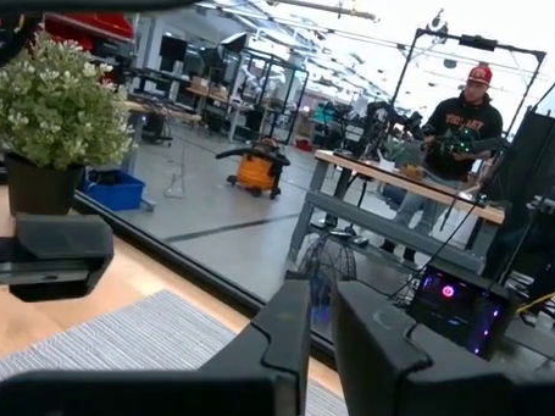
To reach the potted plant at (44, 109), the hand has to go left.
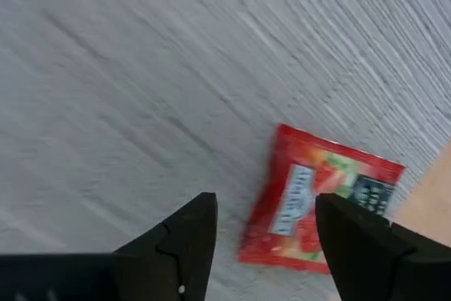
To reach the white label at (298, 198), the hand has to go right.
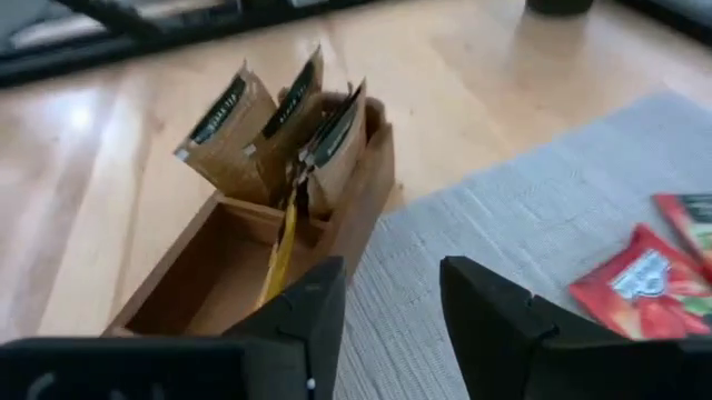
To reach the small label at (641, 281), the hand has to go right.
